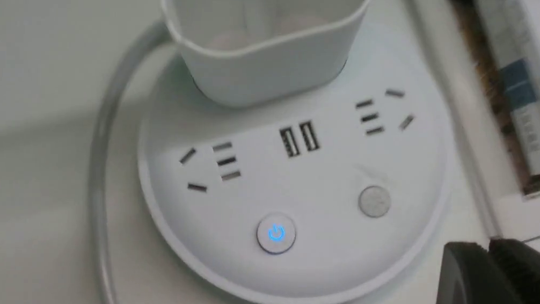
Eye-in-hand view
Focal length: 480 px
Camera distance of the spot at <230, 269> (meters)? 0.20 meters.
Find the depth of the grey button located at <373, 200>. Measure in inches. 8 inches.
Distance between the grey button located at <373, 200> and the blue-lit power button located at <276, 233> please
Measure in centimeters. 4 centimeters.
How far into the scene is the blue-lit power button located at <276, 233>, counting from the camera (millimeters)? 199 millimeters.
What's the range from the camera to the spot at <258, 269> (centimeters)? 20 centimeters.
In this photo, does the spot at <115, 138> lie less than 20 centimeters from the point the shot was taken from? No.
